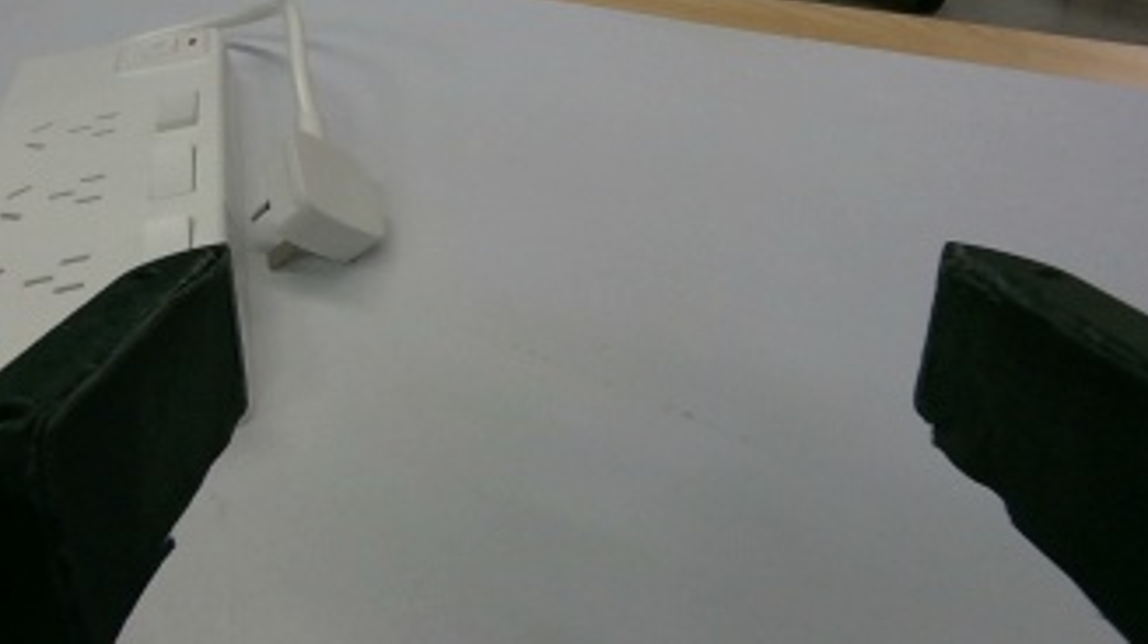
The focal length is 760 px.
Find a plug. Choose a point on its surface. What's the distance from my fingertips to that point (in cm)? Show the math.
Where the fingertips would meet: pixel (572, 281), depth ≈ 11.2 cm
Plug: pixel (330, 215), depth ≈ 22.9 cm
Ahead = object depth - fingertip depth = 22.9 - 11.2 = 11.7 cm
Right of the fingertips ≈ -6.3 cm
Down from the fingertips ≈ -1.1 cm
Straight-line distance = sqrt(ahead^2 + right^2 + down^2) = sqrt(11.7^2 + (-6.3)^2 + (-1.1)^2) = 13.3 cm
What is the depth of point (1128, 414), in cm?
6.7
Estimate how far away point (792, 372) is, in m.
0.206
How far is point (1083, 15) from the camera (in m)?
1.754
